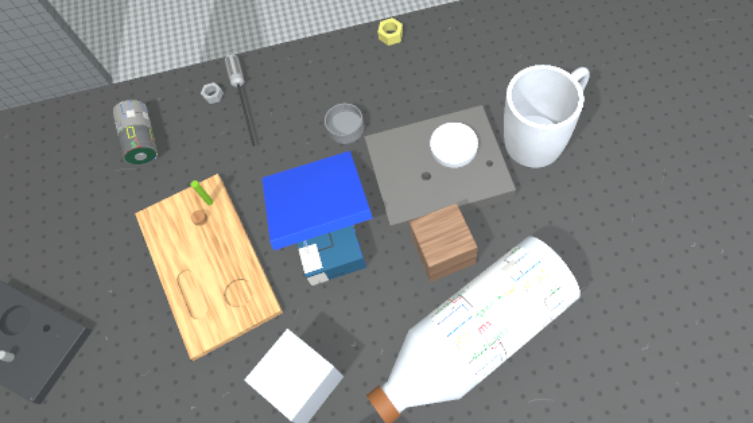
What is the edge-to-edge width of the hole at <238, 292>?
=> 0.027 metres.
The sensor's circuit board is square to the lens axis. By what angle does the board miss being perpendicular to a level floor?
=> 66 deg.
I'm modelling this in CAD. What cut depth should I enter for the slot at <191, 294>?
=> 0.003 metres.
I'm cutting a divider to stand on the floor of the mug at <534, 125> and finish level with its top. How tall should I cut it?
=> 0.077 metres.
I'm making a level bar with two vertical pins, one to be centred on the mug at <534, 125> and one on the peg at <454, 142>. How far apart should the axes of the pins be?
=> 0.085 metres.
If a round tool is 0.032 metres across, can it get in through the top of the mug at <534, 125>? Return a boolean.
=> True
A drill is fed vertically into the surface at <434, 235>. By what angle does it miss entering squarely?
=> 0 deg.
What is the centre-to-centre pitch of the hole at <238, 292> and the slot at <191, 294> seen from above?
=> 0.044 metres.
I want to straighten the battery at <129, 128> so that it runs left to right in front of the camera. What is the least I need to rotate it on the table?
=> 70 deg.
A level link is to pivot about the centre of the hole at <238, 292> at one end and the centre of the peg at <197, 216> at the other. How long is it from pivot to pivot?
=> 0.088 metres.
